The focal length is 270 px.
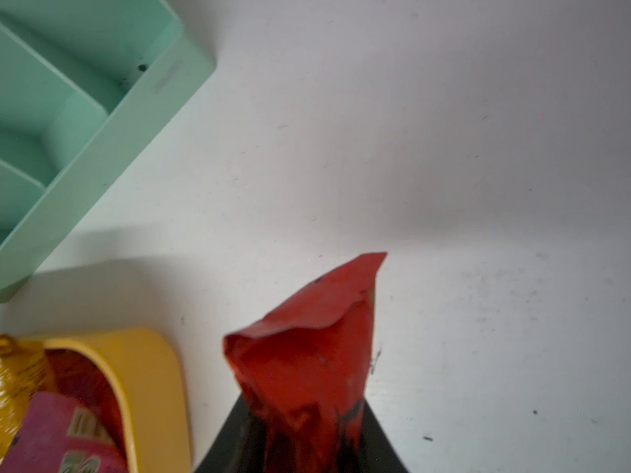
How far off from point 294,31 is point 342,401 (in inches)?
8.95

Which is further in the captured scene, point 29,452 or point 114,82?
point 114,82

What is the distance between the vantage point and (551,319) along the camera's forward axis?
0.178 meters

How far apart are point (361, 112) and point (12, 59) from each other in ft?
0.814

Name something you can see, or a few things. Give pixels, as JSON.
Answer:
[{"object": "loose red tea bag", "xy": [308, 352]}]

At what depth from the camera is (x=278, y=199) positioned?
0.660 feet

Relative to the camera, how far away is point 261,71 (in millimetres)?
203

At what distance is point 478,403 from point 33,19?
374mm

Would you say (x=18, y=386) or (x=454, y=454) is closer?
(x=18, y=386)

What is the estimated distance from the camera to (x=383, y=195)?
7.47 inches

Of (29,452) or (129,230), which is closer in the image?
(29,452)

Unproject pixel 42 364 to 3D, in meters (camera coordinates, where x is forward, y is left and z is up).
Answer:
(0.156, 0.177, -0.077)

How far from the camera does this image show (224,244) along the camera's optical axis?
20.8 cm

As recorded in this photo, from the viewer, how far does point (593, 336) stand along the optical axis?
0.578ft

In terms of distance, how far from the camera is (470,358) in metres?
0.184

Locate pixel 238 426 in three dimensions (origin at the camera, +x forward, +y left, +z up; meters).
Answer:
(0.066, 0.020, -0.045)

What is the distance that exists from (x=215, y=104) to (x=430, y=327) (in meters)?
0.225

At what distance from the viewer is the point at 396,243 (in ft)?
0.620
